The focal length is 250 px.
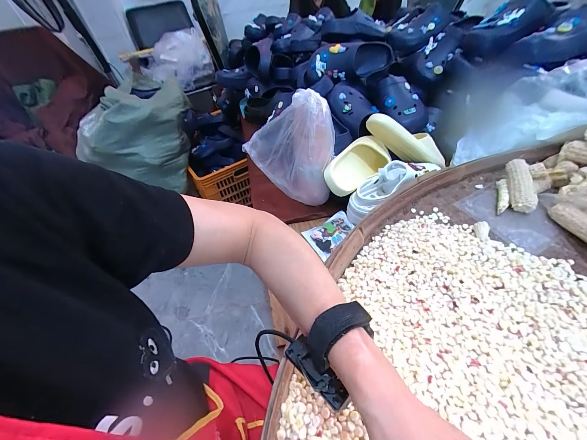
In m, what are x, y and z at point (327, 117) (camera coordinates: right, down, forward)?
(0.063, -0.192, 0.462)

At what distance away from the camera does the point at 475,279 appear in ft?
1.309

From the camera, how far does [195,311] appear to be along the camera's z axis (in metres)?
1.134

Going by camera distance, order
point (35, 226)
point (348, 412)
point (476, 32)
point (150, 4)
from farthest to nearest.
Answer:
point (150, 4) → point (476, 32) → point (348, 412) → point (35, 226)

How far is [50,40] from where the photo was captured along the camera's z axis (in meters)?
1.545

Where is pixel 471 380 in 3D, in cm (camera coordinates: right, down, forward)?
(22.3, 20.1, 31.0)

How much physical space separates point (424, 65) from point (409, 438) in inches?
37.41

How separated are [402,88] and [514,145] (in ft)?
1.005

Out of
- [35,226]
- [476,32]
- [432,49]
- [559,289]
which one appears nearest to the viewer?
[35,226]

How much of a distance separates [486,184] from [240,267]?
1.041 metres

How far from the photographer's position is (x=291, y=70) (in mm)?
893

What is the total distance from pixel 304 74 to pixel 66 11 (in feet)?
4.973

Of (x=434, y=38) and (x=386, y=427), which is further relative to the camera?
(x=434, y=38)

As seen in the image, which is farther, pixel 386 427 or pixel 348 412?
pixel 348 412

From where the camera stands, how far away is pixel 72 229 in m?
0.148

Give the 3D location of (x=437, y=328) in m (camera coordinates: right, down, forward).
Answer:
(0.208, 0.157, 0.358)

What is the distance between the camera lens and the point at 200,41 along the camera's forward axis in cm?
177.5

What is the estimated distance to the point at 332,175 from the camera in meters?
0.538

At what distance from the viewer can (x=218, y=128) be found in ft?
4.865

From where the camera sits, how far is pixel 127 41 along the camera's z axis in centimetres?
184.1

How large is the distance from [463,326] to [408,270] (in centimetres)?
10.7

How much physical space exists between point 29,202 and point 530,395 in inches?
19.72

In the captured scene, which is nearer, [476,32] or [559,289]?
[559,289]
